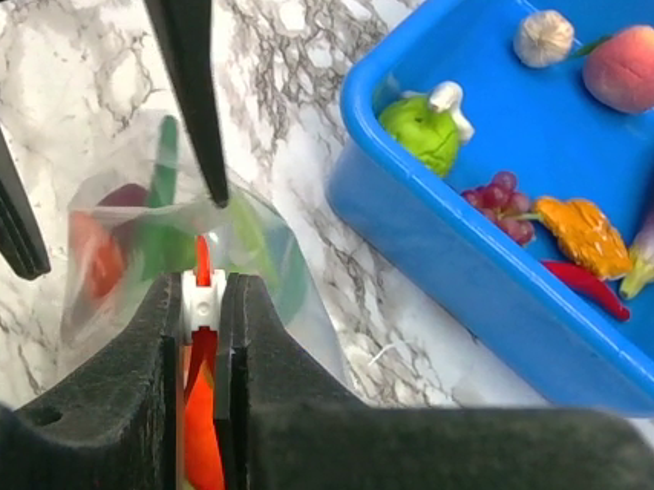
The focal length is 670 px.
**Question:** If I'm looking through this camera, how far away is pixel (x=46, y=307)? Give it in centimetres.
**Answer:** 39.3

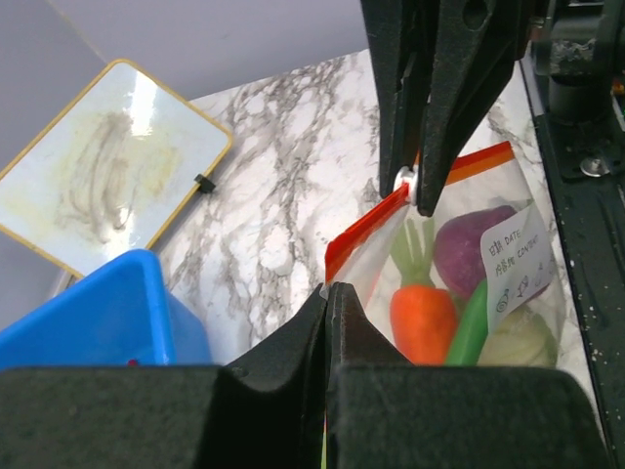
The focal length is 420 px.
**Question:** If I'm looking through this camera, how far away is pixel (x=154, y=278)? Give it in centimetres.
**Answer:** 43.1

